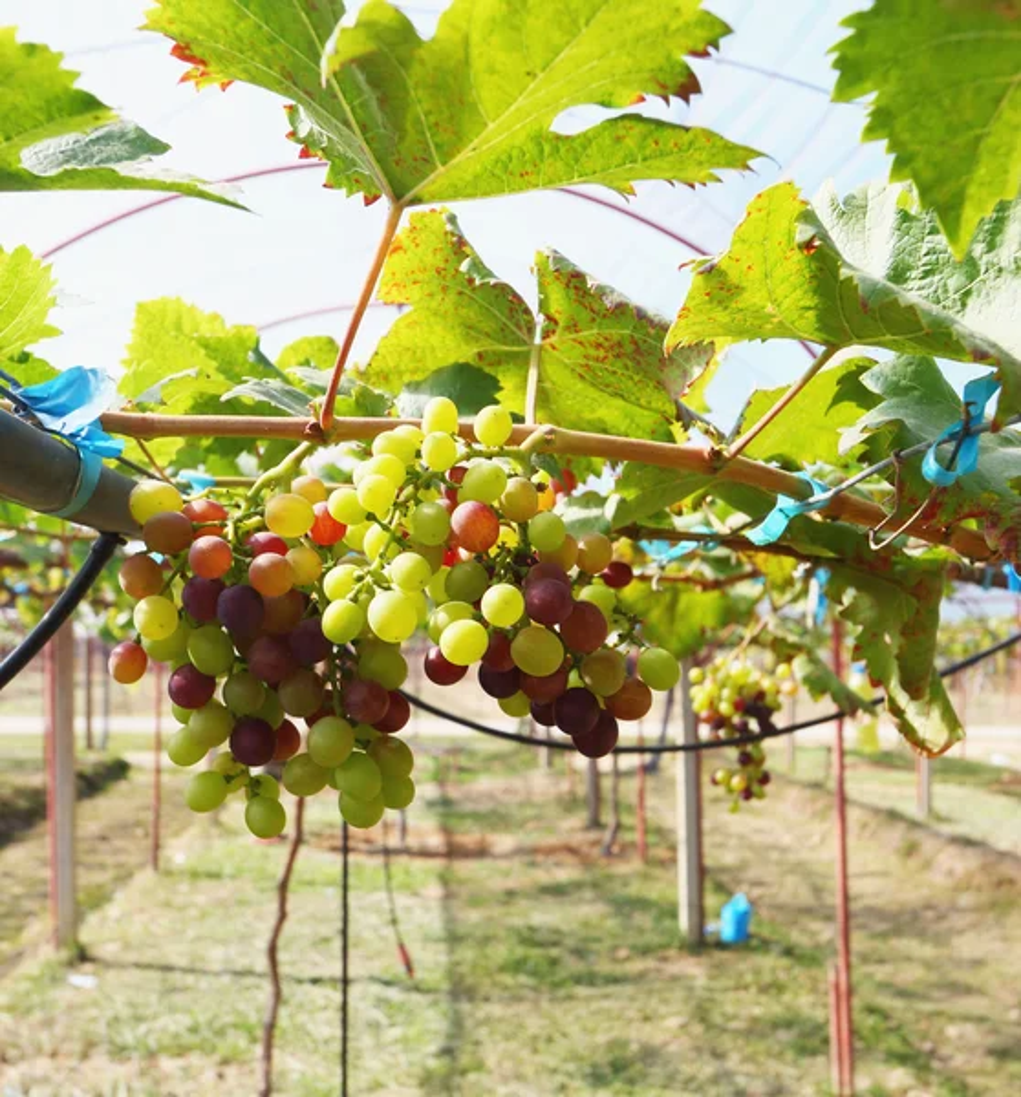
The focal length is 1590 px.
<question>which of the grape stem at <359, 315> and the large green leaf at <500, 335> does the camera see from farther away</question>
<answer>The large green leaf</answer>
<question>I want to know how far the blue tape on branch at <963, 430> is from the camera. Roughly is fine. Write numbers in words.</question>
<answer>Sixty-one centimetres</answer>
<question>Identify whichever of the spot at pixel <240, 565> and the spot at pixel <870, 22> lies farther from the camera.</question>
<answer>The spot at pixel <240, 565></answer>
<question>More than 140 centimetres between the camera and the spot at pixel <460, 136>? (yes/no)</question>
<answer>No</answer>
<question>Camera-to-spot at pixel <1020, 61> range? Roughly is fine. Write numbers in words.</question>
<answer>Forty-six centimetres</answer>
